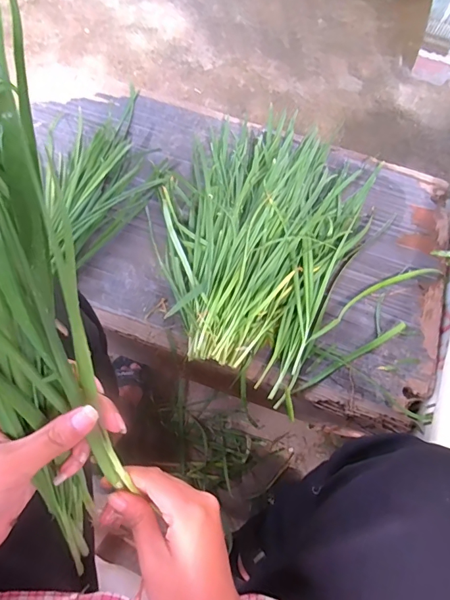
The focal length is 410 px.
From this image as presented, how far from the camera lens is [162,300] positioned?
54.0 cm

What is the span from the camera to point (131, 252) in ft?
1.871

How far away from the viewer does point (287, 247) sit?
0.530 meters

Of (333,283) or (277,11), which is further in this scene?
(277,11)

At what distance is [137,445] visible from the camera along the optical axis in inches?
27.63

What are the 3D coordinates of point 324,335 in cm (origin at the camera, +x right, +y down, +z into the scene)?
(13.1, 4.7, 53.8)

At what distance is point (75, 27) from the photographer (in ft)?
3.874

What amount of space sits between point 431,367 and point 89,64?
1139 mm

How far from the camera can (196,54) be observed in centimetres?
118.0

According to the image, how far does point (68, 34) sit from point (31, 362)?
1283mm

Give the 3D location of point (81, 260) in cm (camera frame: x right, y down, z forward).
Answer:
(-19.1, -5.2, 54.5)

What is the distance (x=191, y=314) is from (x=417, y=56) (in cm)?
123.0

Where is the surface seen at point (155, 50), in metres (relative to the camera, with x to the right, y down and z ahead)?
(-0.198, -0.714, 1.175)

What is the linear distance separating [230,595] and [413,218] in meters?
0.565

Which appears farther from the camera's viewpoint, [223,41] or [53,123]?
[223,41]

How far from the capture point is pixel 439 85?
3.910 feet

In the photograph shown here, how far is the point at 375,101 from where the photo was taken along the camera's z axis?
1.138m

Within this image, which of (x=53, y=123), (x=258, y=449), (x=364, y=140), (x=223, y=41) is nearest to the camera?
(x=53, y=123)

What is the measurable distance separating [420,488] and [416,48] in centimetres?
139.9

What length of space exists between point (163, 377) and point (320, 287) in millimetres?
358

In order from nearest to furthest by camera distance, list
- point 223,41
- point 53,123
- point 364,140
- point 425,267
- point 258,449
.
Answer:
point 425,267 < point 53,123 < point 258,449 < point 364,140 < point 223,41

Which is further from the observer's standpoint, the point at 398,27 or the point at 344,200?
the point at 398,27

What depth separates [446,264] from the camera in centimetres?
60.5
